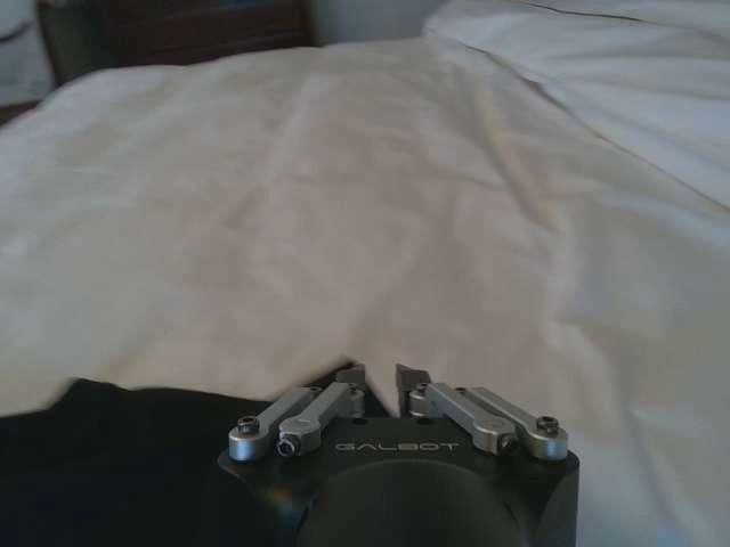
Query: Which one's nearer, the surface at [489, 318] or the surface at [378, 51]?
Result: The surface at [489, 318]
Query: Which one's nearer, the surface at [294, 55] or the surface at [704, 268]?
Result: The surface at [704, 268]
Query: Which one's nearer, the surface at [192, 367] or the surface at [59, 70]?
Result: The surface at [192, 367]
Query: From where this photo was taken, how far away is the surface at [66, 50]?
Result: ~2383 mm
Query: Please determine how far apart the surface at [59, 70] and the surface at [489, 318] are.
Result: ~2889 mm
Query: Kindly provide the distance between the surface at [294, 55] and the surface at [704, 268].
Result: ~1083 mm
